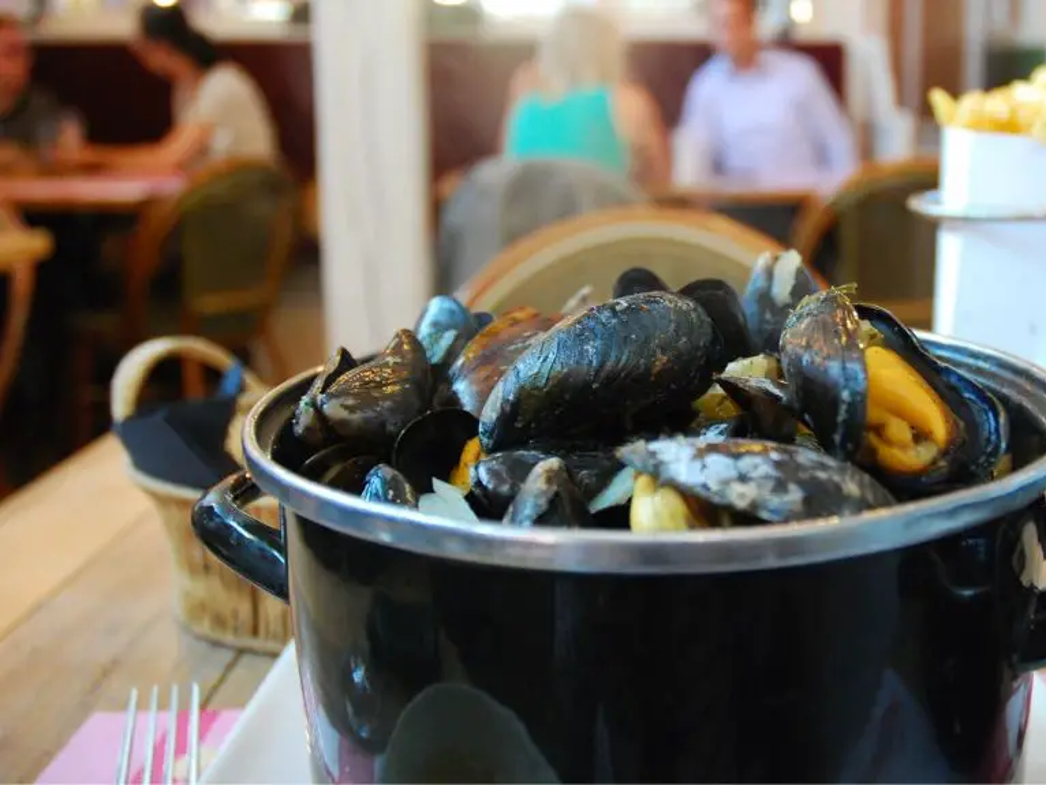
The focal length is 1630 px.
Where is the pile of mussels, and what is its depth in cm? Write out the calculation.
Location: (654, 408)
Endpoints: (291, 425), (1001, 408)
Size in pixels = √((1001 − 291)² + (425 − 408)²) = 710 px
Physical size ≈ 18.0 cm
Distance = focal length × physical size / size in pixels = 1630 × 18.0 / 710 = 41.3 cm
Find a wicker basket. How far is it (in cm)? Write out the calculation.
Location: (174, 505)
Endpoints: (157, 339), (241, 649)
Size in pixels = √((241 − 157)² + (649 − 339)²) = 321 px
Physical size ≈ 12.0 cm
Distance = focal length × physical size / size in pixels = 1630 × 12.0 / 321 = 60.9 cm
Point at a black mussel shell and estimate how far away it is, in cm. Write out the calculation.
Location: (759, 478)
Endpoints: (617, 453), (893, 500)
Size in pixels = √((893 − 617)² + (500 − 453)²) = 280 px
Physical size ≈ 6.4 cm
Distance = focal length × physical size / size in pixels = 1630 × 6.4 / 280 = 37.3 cm
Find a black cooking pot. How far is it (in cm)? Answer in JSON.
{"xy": [698, 624], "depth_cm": 34.9}
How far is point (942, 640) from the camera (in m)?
0.376
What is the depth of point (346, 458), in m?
0.426
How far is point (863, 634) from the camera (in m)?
0.360
